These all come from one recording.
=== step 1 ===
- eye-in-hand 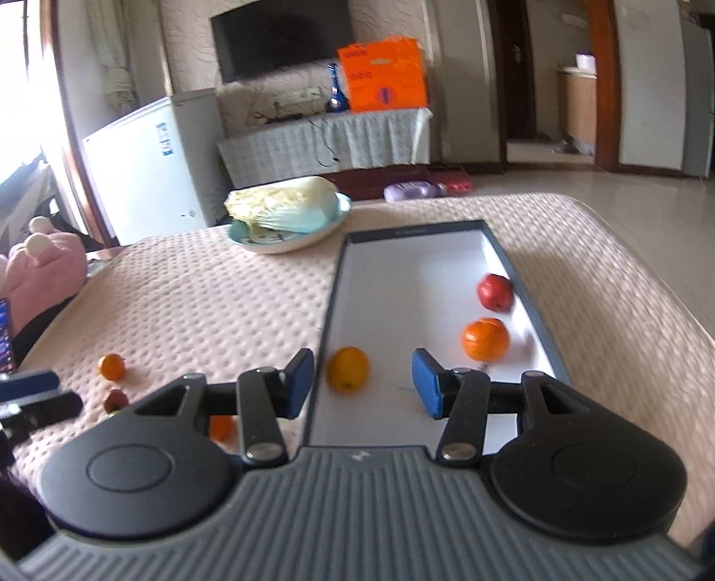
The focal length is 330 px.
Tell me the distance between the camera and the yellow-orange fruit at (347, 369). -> I'd say 0.239 meters.
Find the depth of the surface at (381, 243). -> Around 0.402 meters.
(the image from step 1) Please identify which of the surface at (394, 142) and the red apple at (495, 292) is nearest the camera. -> The red apple at (495, 292), it seems.
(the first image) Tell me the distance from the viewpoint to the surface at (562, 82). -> Roughly 2.453 meters from the viewpoint.
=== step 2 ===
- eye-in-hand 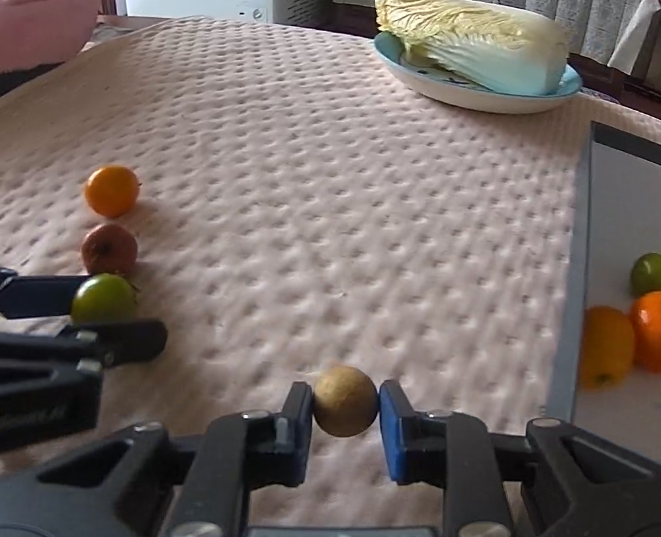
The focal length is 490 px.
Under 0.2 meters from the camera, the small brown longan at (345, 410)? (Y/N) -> Y
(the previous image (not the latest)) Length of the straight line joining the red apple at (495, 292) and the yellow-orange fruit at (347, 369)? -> The distance is about 0.151 meters.
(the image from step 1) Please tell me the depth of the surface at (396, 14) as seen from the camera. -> It's 1.572 meters away.
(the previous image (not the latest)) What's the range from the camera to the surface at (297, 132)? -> That's 1.664 meters.
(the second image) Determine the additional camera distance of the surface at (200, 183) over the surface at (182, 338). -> Depth difference is 0.090 meters.
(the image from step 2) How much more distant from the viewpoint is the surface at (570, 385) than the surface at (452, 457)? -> 0.073 meters behind.
